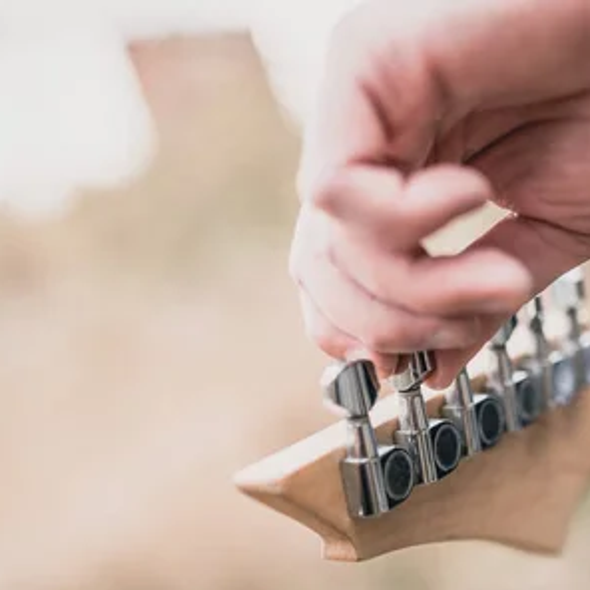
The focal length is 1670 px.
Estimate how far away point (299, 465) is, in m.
0.433
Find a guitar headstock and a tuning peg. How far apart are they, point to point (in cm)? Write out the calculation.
Guitar headstock: pixel (497, 447), depth ≈ 51.4 cm
Tuning peg: pixel (363, 451), depth ≈ 44.5 cm
Offset in the image plane ≈ 4.0 cm
Depth offset = 51.4 − 44.5 = 6.9 cm
Straight-line distance = √(offset in the image plane² + depth offset²) = √(4.0² + 6.9²) = 8.0 cm
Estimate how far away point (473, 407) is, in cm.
48.7
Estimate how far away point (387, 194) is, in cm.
36.8
